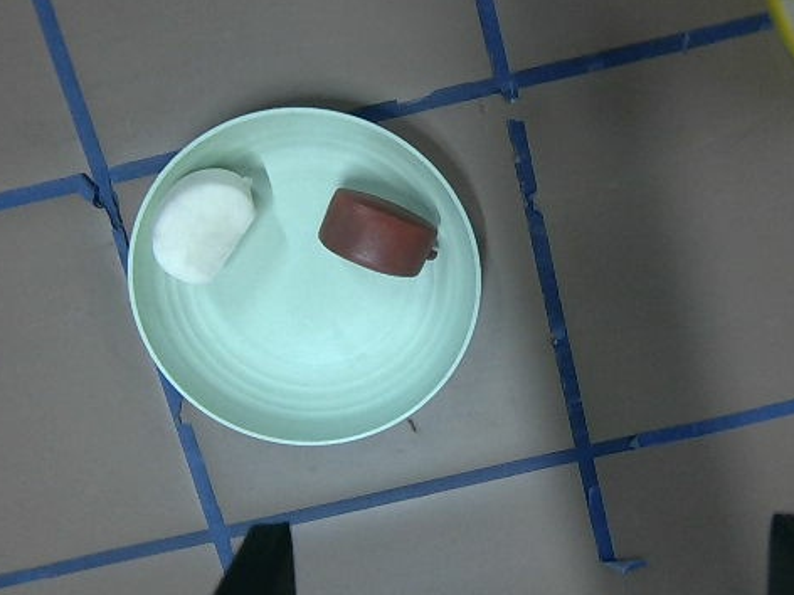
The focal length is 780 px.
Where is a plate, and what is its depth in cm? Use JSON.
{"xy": [305, 347], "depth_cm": 45.7}
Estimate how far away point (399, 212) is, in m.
0.422
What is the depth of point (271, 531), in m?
0.140
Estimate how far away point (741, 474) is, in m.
0.495
